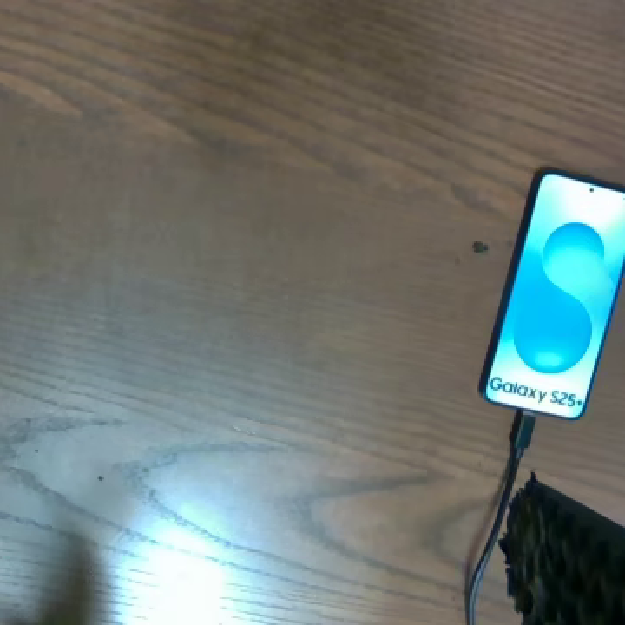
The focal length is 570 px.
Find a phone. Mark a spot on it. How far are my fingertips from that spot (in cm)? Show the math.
Where the fingertips would meet: at (231, 512), depth ≈ 9.5 cm
Phone: at (582, 216), depth ≈ 37.2 cm
Ahead = object depth - fingertip depth = 37.2 - 9.5 = 27.7 cm
Right of the fingertips ≈ 23.1 cm
Down from the fingertips ≈ -9.8 cm
Distance = sqrt(ahead^2 + right^2 + down^2) = sqrt(27.7^2 + 23.1^2 + (-9.8)^2) = 37.4 cm
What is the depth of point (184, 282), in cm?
36.1
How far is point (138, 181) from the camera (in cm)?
35.3
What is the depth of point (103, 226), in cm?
35.3
